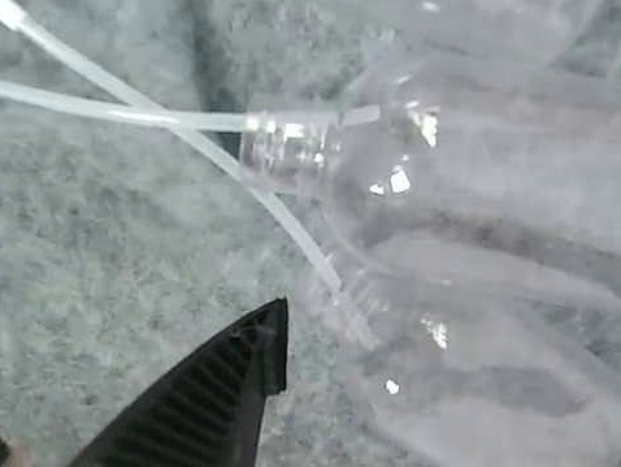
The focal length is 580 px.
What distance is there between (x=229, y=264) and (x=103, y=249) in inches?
1.23

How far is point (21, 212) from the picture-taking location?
0.481 feet

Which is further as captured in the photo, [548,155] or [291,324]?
[291,324]

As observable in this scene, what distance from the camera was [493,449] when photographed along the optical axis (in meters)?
0.165

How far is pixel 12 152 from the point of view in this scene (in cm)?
14.0

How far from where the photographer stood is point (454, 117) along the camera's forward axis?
0.126 metres

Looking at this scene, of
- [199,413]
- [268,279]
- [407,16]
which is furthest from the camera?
[268,279]

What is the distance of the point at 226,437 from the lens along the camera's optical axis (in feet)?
0.308

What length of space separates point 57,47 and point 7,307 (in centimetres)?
7.4

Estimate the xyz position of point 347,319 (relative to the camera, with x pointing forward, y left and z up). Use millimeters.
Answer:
(152, -10, -22)

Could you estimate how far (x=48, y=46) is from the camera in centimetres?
12.2

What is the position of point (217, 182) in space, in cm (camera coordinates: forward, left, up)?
(13.7, 2.1, 1.2)

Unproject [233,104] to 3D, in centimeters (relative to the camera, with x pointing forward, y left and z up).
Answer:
(13.0, 1.7, 2.8)

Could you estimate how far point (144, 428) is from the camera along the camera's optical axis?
0.093m

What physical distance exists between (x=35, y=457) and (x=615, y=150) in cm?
18.5

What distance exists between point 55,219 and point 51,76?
0.035 metres

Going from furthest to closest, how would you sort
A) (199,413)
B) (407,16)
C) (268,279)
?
(268,279) > (407,16) > (199,413)

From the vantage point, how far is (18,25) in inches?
4.46

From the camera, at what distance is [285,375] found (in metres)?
0.123

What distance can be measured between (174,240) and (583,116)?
0.099m

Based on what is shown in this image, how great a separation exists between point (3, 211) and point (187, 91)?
0.057 m

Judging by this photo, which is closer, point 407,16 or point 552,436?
point 407,16

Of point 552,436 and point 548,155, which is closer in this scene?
point 548,155
